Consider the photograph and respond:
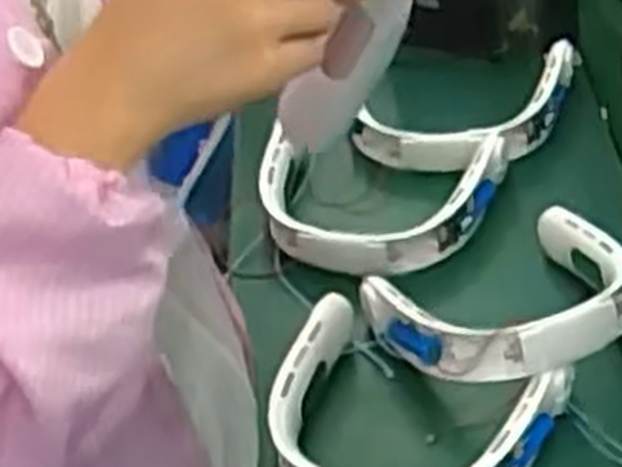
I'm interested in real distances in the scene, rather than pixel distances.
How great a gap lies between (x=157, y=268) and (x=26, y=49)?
10.9 centimetres

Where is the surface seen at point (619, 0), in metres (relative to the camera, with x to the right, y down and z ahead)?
(0.359, -0.274, 1.348)

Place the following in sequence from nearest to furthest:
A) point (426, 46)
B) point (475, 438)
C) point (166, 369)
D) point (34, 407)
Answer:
point (34, 407) < point (166, 369) < point (475, 438) < point (426, 46)

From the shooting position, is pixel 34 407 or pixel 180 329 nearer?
pixel 34 407

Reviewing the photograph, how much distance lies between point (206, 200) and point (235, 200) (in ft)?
0.09

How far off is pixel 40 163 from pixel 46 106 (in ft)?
0.15

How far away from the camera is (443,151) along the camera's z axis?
1167mm

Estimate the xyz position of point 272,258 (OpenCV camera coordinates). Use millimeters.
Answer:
(-34, 24, 1096)

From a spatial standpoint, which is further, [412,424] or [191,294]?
[412,424]

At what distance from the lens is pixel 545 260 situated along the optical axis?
105.2cm

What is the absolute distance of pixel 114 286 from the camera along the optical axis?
0.53 metres

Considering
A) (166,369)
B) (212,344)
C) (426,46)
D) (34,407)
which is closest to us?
(34,407)

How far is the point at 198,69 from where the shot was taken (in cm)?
53.3

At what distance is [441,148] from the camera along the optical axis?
45.92 inches

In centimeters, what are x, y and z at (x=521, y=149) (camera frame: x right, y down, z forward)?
(21.0, -8.5, 116.5)

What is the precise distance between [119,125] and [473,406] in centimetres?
48.0

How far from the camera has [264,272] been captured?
1.09 metres

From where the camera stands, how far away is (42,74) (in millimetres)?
560

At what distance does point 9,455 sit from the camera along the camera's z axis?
20.92 inches

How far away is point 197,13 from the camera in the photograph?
521 millimetres

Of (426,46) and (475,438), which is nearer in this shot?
(475,438)

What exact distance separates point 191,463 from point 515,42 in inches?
30.67
